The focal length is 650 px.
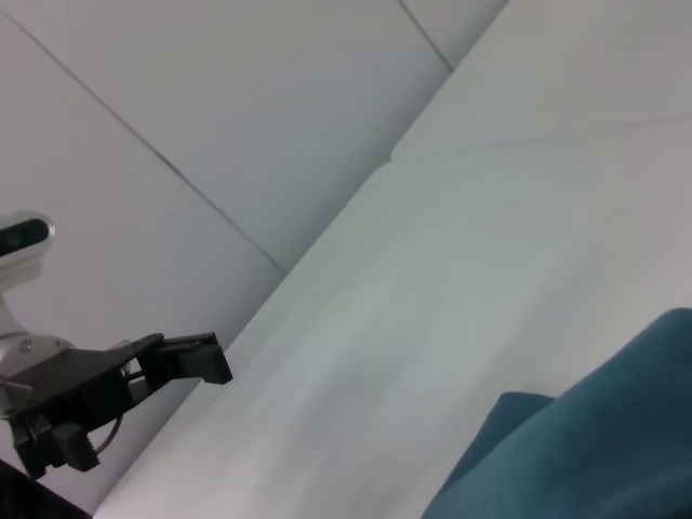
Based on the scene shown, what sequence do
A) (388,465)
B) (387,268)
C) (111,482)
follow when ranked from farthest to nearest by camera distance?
(111,482), (387,268), (388,465)

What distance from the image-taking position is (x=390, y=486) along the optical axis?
1.524 ft

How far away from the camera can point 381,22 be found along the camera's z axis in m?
0.958

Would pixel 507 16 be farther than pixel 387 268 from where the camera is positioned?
Yes

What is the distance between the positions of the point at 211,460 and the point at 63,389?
0.311 meters

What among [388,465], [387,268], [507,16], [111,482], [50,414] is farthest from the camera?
[507,16]

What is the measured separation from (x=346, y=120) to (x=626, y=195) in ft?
1.733

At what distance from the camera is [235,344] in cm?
85.6

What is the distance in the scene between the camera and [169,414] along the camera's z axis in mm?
868

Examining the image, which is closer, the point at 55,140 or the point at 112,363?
the point at 112,363

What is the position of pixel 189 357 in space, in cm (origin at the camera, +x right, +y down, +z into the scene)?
(-10.6, 6.2, 43.1)

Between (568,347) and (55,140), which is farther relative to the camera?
(55,140)

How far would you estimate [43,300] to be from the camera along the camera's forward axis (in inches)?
32.43

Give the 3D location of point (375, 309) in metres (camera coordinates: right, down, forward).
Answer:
(0.024, 0.047, 0.653)

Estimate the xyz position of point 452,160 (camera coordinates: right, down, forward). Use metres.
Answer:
(0.118, -0.120, 0.768)

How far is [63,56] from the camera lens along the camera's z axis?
790 mm

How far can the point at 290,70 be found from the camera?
910 mm

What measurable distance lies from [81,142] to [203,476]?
43.4 centimetres

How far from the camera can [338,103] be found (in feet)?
3.114

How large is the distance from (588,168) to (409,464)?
29.2 centimetres

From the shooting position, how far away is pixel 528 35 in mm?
868

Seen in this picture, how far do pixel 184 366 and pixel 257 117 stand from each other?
53.7 centimetres

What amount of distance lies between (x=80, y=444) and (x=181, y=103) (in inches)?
22.56
